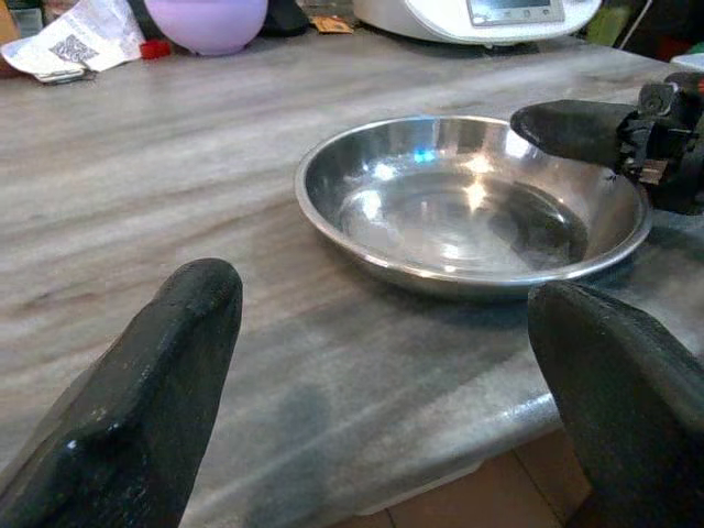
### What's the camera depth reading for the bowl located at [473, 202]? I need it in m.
Approximately 0.245 m.

